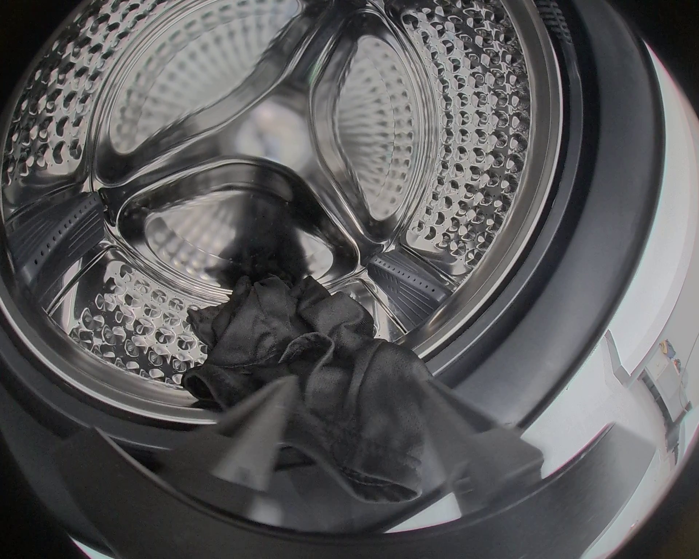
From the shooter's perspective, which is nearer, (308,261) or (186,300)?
(186,300)

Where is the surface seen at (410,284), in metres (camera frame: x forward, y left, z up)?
(0.229, -0.077, -0.007)

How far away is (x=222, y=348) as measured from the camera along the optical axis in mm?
152

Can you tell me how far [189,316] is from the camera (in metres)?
0.20

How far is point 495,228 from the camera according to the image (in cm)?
18.8

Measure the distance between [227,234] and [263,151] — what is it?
0.406 feet

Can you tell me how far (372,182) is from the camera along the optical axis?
27.3 cm

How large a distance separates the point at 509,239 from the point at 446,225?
0.15m

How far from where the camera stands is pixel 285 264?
0.30 m

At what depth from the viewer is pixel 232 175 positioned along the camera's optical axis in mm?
176

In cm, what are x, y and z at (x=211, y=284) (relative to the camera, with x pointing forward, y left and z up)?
(25.6, 21.4, -0.8)

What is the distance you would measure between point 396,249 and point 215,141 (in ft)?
0.99

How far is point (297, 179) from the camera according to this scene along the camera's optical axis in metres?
0.21

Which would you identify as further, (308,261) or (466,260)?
(308,261)

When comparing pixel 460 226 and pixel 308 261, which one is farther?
pixel 308 261

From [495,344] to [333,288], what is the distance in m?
0.27

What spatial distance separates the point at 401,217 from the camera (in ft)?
1.04
